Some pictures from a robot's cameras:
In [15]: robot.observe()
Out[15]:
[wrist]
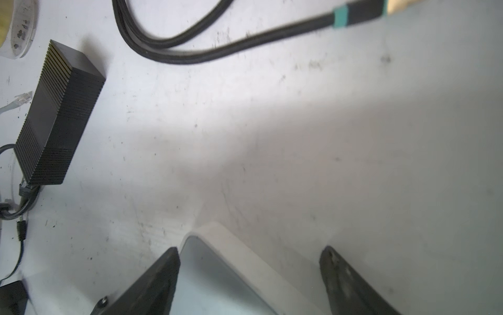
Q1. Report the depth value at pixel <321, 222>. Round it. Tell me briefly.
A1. Measured from the camera, pixel <321, 222> is 10 centimeters away.

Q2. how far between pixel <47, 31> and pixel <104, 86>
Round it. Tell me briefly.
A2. Between pixel <47, 31> and pixel <104, 86>, the distance is 19 centimeters.

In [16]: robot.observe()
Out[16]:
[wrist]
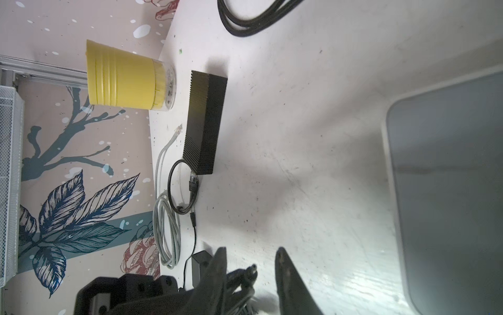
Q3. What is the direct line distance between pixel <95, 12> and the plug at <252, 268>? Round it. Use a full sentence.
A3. A string stretched from pixel <95, 12> to the plug at <252, 268> would measure 64 centimeters.

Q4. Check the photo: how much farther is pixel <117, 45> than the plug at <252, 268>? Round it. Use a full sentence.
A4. The extra depth of pixel <117, 45> over the plug at <252, 268> is 42 centimeters.

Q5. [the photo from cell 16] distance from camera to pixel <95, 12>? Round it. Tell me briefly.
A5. The image puts pixel <95, 12> at a depth of 43 centimeters.

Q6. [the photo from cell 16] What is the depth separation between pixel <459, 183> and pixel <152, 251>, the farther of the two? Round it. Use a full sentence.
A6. With pixel <459, 183> set to zero depth, pixel <152, 251> sits at 59 centimeters.

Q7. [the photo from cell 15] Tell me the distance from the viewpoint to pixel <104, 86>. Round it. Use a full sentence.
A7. The distance between the camera and pixel <104, 86> comes out to 19 centimeters.

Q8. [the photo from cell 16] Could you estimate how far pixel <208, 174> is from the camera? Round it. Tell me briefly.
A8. Pixel <208, 174> is at a depth of 28 centimeters.

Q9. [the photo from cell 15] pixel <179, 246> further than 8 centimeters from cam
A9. Yes

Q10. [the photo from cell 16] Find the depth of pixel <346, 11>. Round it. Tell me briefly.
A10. Measured from the camera, pixel <346, 11> is 13 centimeters away.

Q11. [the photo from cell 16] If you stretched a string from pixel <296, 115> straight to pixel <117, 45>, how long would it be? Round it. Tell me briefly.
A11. Going straight from pixel <296, 115> to pixel <117, 45> covers 64 centimeters.

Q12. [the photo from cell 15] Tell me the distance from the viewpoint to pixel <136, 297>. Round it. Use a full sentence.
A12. Seen from the camera, pixel <136, 297> lies at a depth of 6 centimeters.

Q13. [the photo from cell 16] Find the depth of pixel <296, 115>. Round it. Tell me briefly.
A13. The distance from the camera to pixel <296, 115> is 16 centimeters.

